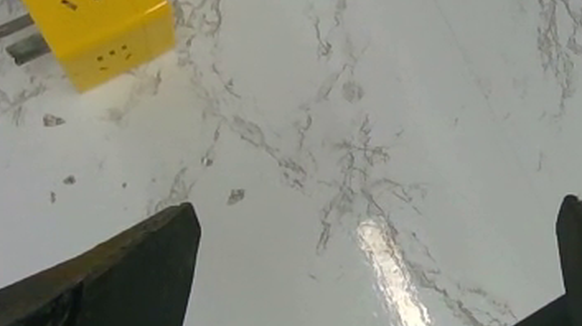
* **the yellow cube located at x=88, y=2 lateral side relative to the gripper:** left
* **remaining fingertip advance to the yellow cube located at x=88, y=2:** 16.1 centimetres
